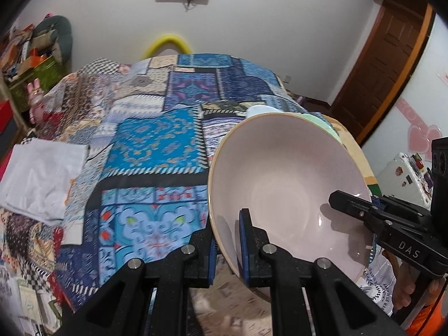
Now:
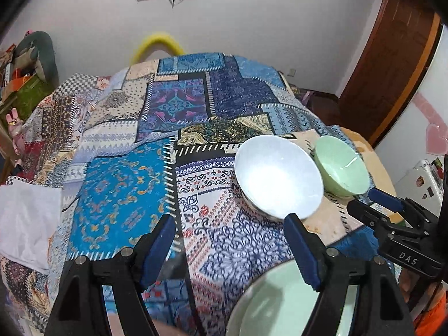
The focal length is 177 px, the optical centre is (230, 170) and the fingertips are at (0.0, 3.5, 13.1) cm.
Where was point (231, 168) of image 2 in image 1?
[242, 123]
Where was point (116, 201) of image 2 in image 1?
[157, 136]
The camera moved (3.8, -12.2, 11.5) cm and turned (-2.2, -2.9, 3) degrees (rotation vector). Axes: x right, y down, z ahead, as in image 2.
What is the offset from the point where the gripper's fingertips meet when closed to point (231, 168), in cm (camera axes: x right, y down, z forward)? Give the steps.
Match in image 1: (242, 123)
Lens distortion: small
Corrected for the turn = (242, 123) rotated by (2.2, 2.9, -3) degrees = (249, 115)
Shift in y = 115 - 168 = -53 px
Pixels from centre = 115 - 170 = -55 px
Depth = (focal length · move down - pixels from centre · move ahead) / shift = (177 · (-12.2) - (-55) · 11.5) / (-53) = (-2159.4 - (-632.5)) / (-53) = -1526.9 / (-53) = 28.8 cm
Right of the camera = (x - centre x) · depth / focal length = (231 - 230) · 28.8 / 177 = 0.2 cm
Down from the camera = (y - centre y) · depth / focal length = (168 - 170) · 28.8 / 177 = -0.3 cm
From the fingertips = (right, down, depth) - fingertips = (0.2, -0.3, 28.8) - (0.0, 3.5, 13.1) = (0.2, -3.8, 15.7) cm
Between the fingers? no
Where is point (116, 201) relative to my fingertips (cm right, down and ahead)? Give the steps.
Match in image 1: (157, 136)
Lens distortion: too large to triangulate
Estimated depth ≈ 22.8 cm
Right of the camera ≈ -17.6 cm
Down from the camera ≈ 4.8 cm
From the fingertips = (right, down, depth) - fingertips = (-17.6, 4.8, 22.8) - (0.0, 3.5, 13.1) = (-17.6, 1.3, 9.7) cm
Between the fingers? no
